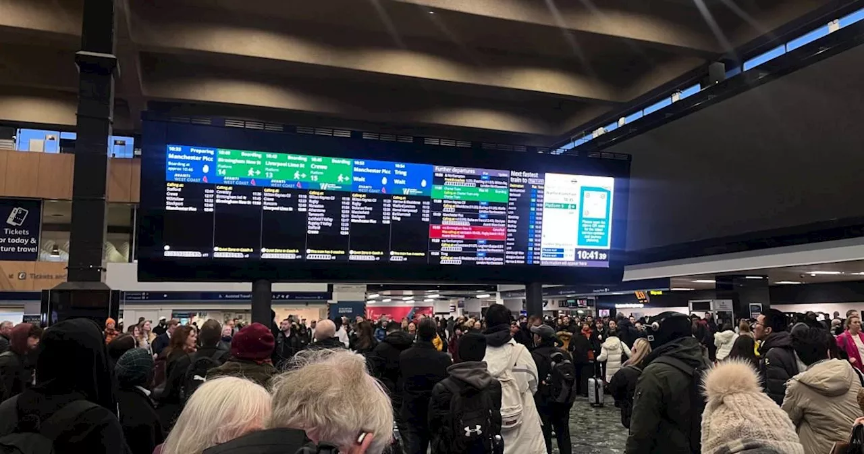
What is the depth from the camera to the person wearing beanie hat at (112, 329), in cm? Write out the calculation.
Edges: (109, 317), (112, 340)
Real size across the line of sight: about 23.7 cm
Size in pixels = sqrt((112 - 109)^2 + (340 - 317)^2) = 23 px
Focal length: about 610 px
Distance from the camera = focal length * real size / size in pixels = 610 * 23.7 / 23 = 628.6 cm
